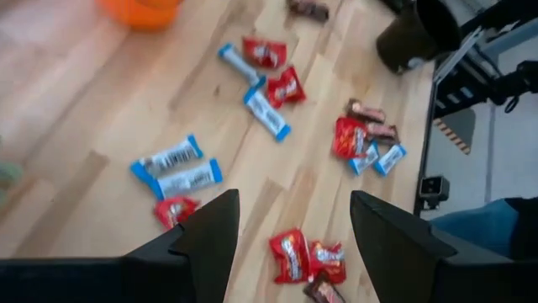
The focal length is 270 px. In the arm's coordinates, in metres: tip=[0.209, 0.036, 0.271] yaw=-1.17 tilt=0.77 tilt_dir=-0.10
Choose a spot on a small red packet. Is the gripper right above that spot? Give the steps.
Small red packet: at (284, 87)
Where the gripper would land: (188, 229)
Offset right in the picture ≈ 0.133 m
Offset up in the picture ≈ 0.232 m
Picture right, in the arm's axes = (cos(yaw), sin(yaw)) = (cos(-1.17), sin(-1.17)) = (0.390, -0.921)
Picture up, in the arm's axes = (-sin(yaw), cos(yaw)) = (0.921, 0.390)
Move = offset right × picture right + offset up × picture up = 0.133 × (0.390, -0.921) + 0.232 × (0.921, 0.390) = (0.266, -0.032) m
Goal = tip + move = (0.209, 0.036) + (0.266, -0.032) = (0.475, 0.004) m
Length of the move = √(0.266² + (-0.032)²) = 0.268 m
Lined up (within 0.02 m)? 0.268 ≥ 0.02, so no
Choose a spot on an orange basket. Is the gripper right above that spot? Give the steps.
Orange basket: at (146, 15)
Where the gripper would land: (188, 229)
Offset right in the picture ≈ -0.087 m
Offset up in the picture ≈ 0.266 m
Picture right, in the arm's axes = (cos(yaw), sin(yaw)) = (cos(-1.17), sin(-1.17)) = (0.390, -0.921)
Picture up, in the arm's axes = (-sin(yaw), cos(yaw)) = (0.921, 0.390)
Move = offset right × picture right + offset up × picture up = -0.087 × (0.390, -0.921) + 0.266 × (0.921, 0.390) = (0.211, 0.184) m
Goal = tip + move = (0.209, 0.036) + (0.211, 0.184) = (0.420, 0.220) m
Length of the move = √(0.211² + 0.184²) = 0.280 m
Lined up (within 0.02 m)? 0.280 ≥ 0.02, so no
